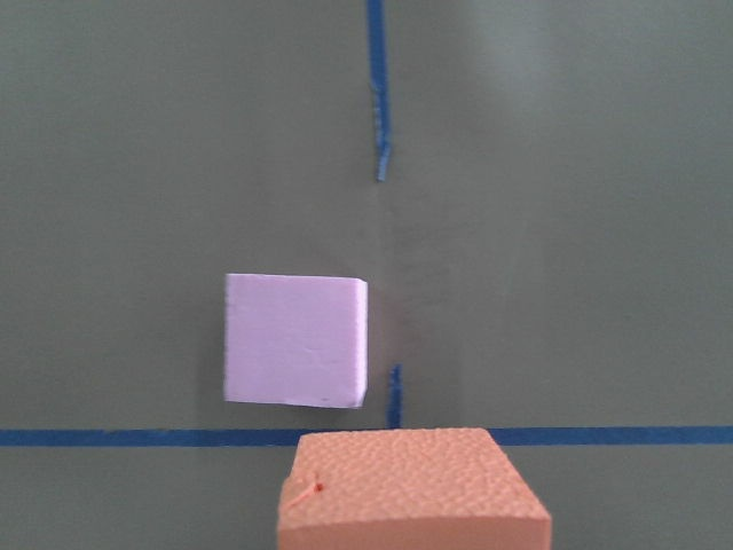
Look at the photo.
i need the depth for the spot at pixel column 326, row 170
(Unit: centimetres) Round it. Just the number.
31
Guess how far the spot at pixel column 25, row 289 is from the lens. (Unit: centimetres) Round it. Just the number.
31
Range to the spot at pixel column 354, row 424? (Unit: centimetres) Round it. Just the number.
30
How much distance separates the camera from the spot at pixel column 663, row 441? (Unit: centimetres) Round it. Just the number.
29
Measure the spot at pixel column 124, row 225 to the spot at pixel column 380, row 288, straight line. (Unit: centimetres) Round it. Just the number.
15
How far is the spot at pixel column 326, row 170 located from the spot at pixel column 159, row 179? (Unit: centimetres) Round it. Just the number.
10
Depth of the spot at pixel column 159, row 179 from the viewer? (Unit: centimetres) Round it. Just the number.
31
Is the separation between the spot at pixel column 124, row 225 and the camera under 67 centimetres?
Yes.
